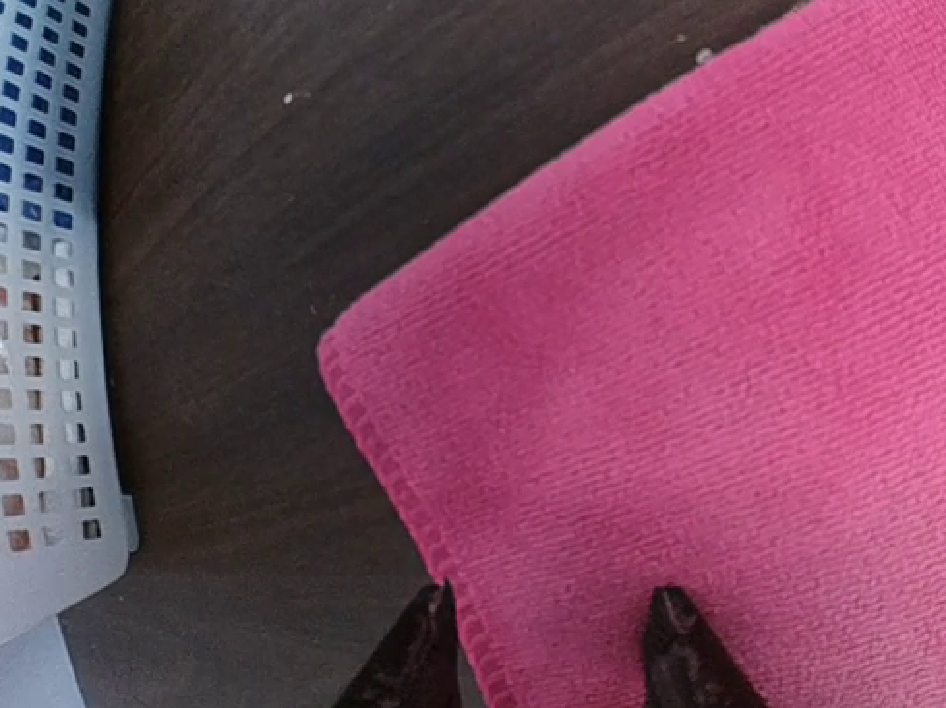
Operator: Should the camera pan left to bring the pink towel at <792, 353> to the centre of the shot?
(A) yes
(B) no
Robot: B
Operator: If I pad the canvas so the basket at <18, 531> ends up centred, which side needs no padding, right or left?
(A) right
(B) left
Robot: A
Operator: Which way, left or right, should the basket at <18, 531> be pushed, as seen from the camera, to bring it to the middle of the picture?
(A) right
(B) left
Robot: A
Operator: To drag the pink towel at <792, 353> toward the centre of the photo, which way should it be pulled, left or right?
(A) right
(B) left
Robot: B
